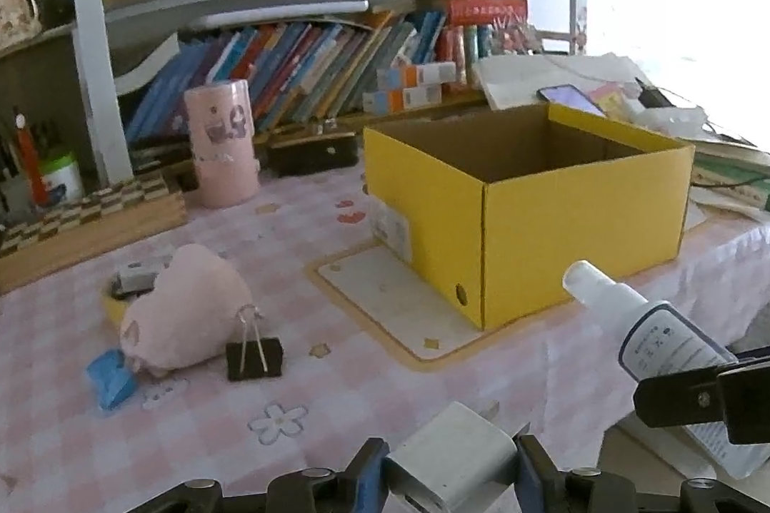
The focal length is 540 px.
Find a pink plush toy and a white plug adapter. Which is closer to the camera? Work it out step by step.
Pink plush toy: at (182, 309), depth: about 35.7 cm
White plug adapter: at (449, 466), depth: about 13.5 cm
Compare the depths: 13.5 < 35.7
Answer: white plug adapter
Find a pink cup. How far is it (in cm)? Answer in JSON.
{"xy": [218, 143], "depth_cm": 62.7}
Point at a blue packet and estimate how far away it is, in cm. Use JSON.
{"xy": [110, 377], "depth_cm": 34.3}
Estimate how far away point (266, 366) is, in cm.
37.4
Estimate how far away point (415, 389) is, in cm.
36.6
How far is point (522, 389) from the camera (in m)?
0.420
